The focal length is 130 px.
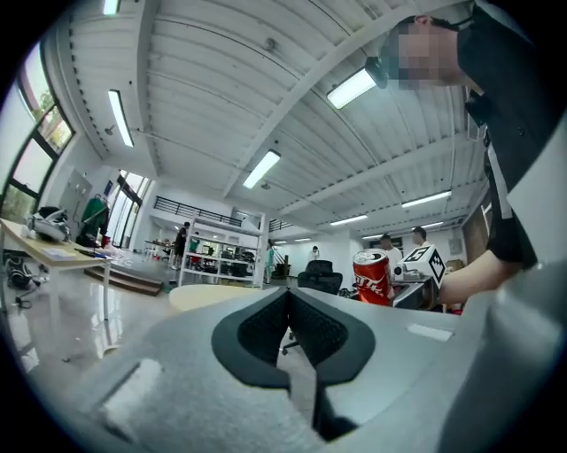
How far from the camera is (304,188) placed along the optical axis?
3.201 metres

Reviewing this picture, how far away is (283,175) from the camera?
9.118ft

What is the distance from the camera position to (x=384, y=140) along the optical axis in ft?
5.125

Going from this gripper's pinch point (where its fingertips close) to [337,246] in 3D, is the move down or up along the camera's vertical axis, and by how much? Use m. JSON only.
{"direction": "down", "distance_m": 0.888}

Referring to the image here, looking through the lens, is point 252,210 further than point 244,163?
Yes

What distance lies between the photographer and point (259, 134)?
170.4cm

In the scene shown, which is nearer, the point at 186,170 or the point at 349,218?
the point at 186,170

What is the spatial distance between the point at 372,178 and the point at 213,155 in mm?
3074

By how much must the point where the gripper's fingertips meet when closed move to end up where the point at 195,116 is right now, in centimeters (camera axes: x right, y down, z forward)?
(-130.9, -161.1, 131.8)

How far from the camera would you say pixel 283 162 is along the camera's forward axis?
2388 millimetres

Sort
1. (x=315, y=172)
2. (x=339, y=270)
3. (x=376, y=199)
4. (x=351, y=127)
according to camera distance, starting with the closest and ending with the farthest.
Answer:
1. (x=351, y=127)
2. (x=315, y=172)
3. (x=376, y=199)
4. (x=339, y=270)

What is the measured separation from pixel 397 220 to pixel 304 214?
3627mm

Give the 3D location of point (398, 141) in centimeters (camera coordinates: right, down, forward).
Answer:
(175.2, -125.5, 149.0)

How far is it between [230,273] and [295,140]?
10.518 ft

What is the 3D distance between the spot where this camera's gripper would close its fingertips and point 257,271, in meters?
3.702

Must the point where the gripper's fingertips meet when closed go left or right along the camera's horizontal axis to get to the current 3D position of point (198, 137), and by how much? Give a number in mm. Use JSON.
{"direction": "left", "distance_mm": 1464}

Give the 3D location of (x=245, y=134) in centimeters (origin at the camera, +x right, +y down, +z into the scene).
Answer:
(-59.2, -136.7, 180.1)

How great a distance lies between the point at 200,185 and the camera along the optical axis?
10.653 ft

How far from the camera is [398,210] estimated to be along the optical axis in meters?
3.422

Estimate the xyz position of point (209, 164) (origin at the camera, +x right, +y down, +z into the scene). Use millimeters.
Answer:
(-1587, -1242, 2494)

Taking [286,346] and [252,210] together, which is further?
[252,210]

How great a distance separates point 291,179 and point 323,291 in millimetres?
2337

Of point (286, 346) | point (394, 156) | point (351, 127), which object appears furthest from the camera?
point (394, 156)

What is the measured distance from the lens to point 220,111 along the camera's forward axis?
1401mm

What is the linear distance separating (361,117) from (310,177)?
154.5 cm

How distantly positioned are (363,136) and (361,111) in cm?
42.3

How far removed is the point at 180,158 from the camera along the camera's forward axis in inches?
90.04
